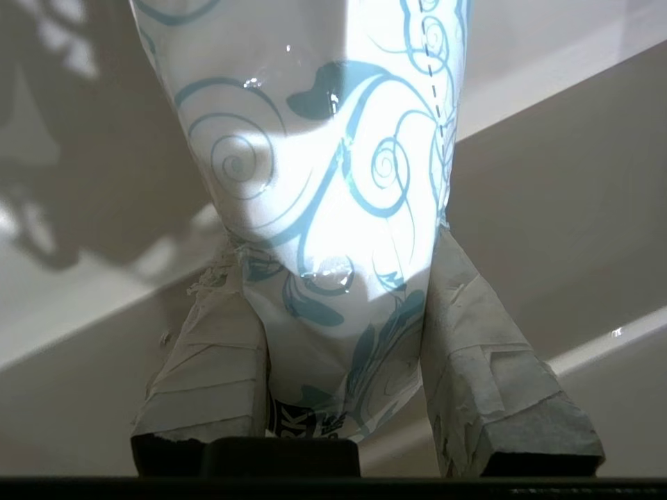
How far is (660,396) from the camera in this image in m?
0.16

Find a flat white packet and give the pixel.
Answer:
(328, 160)

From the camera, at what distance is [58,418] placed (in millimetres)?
234

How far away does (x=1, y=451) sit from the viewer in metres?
0.23

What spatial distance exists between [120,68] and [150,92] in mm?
15

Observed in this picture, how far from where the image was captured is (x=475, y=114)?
250 mm

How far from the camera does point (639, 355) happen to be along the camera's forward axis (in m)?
0.17

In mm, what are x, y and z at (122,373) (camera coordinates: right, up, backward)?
(-117, -68, -240)

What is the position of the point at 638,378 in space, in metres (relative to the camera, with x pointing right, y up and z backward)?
(0.106, -0.045, -0.163)

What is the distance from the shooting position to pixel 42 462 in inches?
8.74

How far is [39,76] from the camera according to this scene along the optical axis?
161 millimetres

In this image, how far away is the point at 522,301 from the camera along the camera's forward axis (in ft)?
0.63
